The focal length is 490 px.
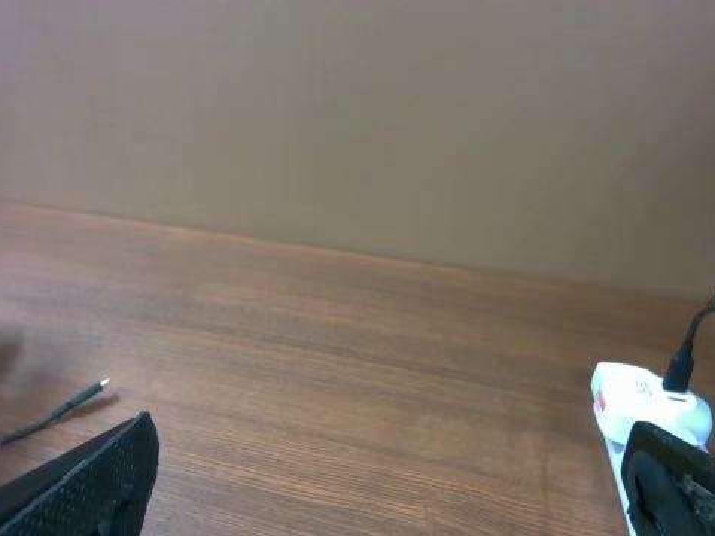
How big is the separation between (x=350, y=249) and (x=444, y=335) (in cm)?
22.2

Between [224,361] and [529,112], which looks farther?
[529,112]

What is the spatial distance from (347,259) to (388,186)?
0.105 metres

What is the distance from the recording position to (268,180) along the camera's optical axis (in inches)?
25.19

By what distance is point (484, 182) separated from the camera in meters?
0.574

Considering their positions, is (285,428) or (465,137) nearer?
(285,428)

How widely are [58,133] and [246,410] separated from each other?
0.539 meters

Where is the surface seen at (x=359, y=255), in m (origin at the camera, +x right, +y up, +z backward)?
(0.004, 0.017, -0.638)

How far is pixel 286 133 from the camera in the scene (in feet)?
1.992

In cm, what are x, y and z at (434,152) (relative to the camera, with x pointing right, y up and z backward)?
(9.3, 13.8, -57.4)

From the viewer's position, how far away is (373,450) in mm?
336

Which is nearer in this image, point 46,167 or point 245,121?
point 245,121

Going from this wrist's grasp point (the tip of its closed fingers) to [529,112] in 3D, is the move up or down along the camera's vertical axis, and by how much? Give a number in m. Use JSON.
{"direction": "up", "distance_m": 0.210}

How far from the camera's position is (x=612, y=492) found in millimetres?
308

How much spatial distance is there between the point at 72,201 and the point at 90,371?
16.53 inches

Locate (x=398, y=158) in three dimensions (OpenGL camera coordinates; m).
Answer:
(0.051, 0.133, -0.587)

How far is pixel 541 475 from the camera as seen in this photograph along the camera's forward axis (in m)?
0.319

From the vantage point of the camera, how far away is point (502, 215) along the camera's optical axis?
584mm

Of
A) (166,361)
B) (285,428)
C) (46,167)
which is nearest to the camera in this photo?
(285,428)

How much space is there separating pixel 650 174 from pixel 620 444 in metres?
0.346

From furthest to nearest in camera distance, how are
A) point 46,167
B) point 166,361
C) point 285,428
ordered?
1. point 46,167
2. point 166,361
3. point 285,428

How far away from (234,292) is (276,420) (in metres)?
0.205

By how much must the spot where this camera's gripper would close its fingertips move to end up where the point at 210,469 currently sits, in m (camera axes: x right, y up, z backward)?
(-0.100, -0.095, -0.223)

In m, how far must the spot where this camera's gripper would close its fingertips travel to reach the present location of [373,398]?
0.298

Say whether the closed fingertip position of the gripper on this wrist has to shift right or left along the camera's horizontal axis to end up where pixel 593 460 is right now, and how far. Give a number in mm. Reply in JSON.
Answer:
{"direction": "right", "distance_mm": 162}

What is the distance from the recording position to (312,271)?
585 millimetres

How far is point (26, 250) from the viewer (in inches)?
23.74
